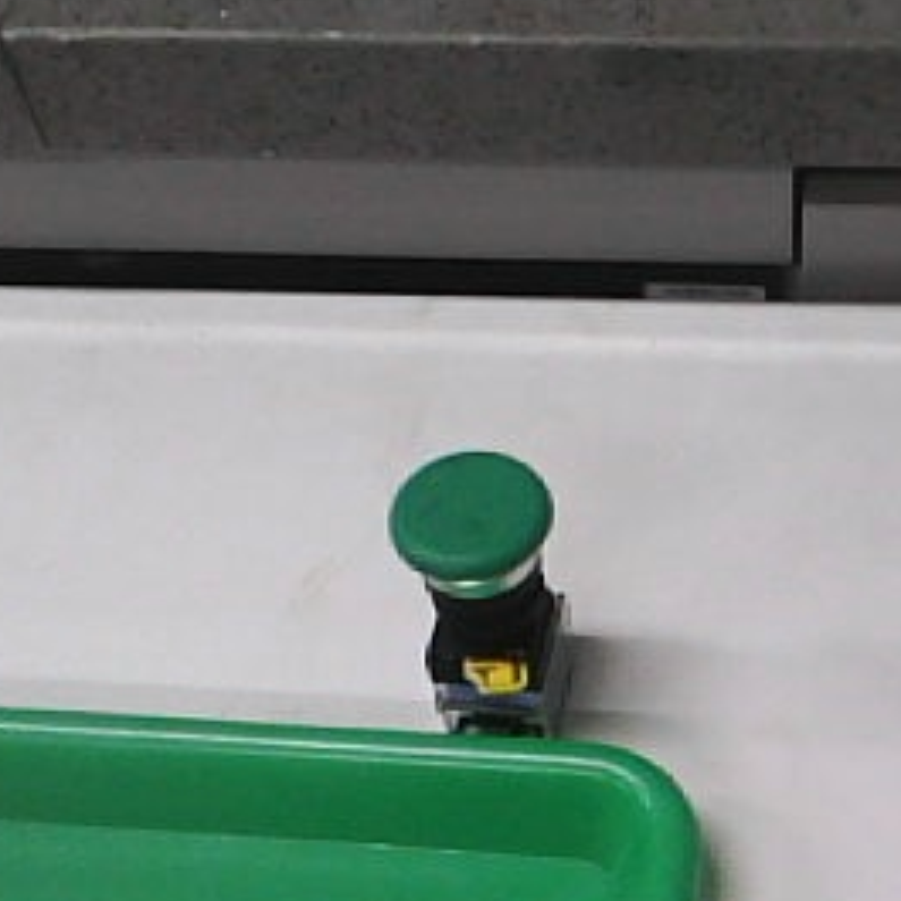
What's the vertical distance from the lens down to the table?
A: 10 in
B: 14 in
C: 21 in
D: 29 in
B
